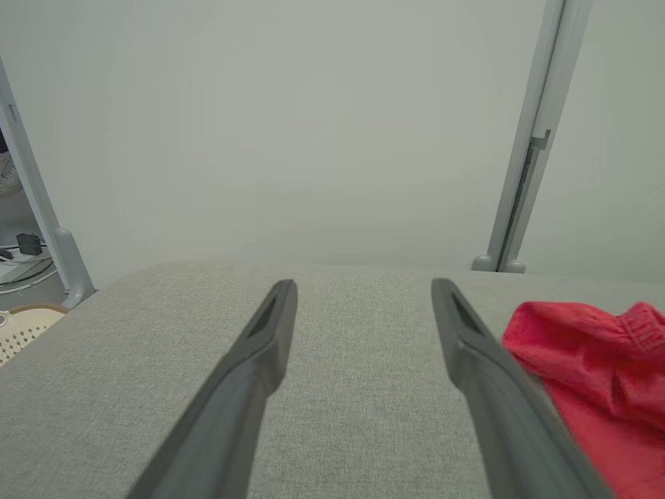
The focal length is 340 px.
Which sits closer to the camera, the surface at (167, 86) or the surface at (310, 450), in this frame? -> surface at (310, 450)
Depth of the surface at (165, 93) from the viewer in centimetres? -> 67.7
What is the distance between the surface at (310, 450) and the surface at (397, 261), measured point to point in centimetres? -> 58.5
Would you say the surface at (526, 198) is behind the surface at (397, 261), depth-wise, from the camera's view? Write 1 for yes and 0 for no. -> 0
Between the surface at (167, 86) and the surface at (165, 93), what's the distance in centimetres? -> 1.4
